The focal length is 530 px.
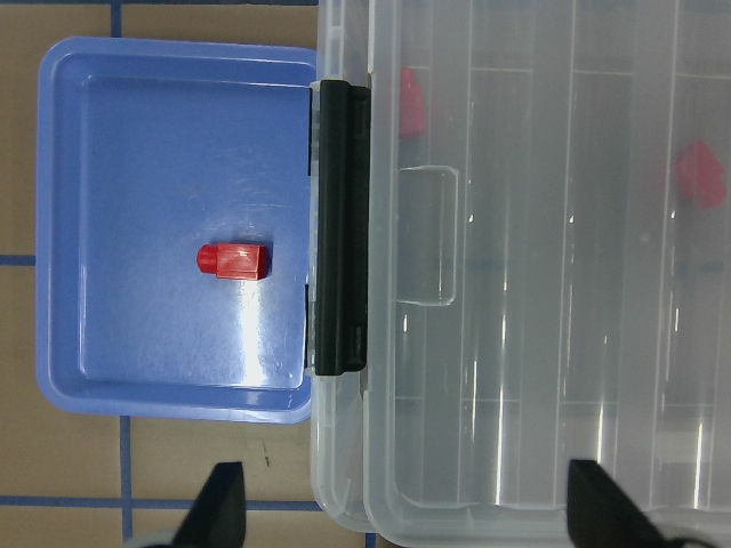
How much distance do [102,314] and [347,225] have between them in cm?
30.3

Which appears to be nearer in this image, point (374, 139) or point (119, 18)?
point (374, 139)

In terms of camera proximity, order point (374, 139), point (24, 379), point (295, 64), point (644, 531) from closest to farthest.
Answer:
point (644, 531)
point (374, 139)
point (295, 64)
point (24, 379)

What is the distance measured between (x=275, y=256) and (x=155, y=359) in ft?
0.494

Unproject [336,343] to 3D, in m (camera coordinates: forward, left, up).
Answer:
(0.326, 0.021, -0.043)

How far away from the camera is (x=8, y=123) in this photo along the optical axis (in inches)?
19.30

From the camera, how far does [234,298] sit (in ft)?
1.633

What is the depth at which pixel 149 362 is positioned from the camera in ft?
1.645

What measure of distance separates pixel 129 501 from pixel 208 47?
43.3 cm

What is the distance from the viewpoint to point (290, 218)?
493mm

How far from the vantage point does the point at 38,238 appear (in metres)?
0.468

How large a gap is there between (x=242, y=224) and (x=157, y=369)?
16.1 centimetres

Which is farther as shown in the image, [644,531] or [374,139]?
[374,139]

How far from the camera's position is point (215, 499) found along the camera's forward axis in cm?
12.2

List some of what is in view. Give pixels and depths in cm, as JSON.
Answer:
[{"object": "red block", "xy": [234, 260], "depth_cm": 46.6}]

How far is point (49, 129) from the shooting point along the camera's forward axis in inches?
18.30

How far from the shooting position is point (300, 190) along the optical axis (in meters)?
0.491

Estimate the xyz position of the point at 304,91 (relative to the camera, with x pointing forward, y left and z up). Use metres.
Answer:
(0.485, 0.060, 0.167)
